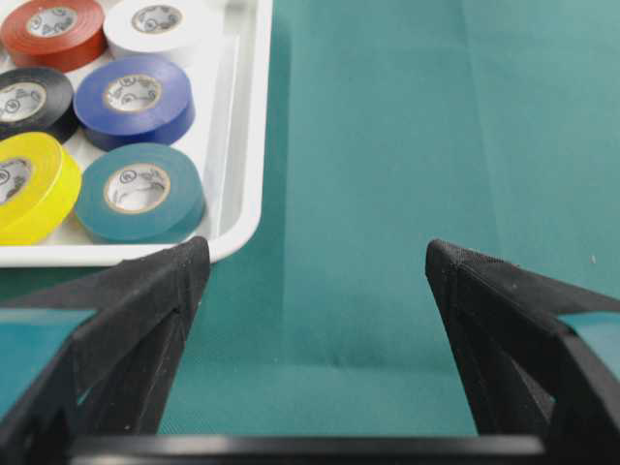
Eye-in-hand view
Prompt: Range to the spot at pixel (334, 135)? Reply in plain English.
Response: As far as I can tell, the spot at pixel (334, 135) is 400 millimeters from the camera.

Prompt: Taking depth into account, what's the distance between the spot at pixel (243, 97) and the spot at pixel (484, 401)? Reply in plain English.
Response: Going straight from the spot at pixel (243, 97) to the spot at pixel (484, 401) covers 297 millimeters.

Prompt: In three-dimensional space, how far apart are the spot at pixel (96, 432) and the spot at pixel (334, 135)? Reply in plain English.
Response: The spot at pixel (334, 135) lies at a distance from the spot at pixel (96, 432) of about 302 millimeters.

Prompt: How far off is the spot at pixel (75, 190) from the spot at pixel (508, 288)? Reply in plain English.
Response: Between the spot at pixel (508, 288) and the spot at pixel (75, 190), the distance is 278 millimeters.

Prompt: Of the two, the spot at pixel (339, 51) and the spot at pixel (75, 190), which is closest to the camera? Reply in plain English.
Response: Of the spot at pixel (75, 190) and the spot at pixel (339, 51), the one nearer the lens is the spot at pixel (75, 190).

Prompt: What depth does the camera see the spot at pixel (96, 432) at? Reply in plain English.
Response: Along the camera's viewing axis, the spot at pixel (96, 432) is 122 millimeters out.

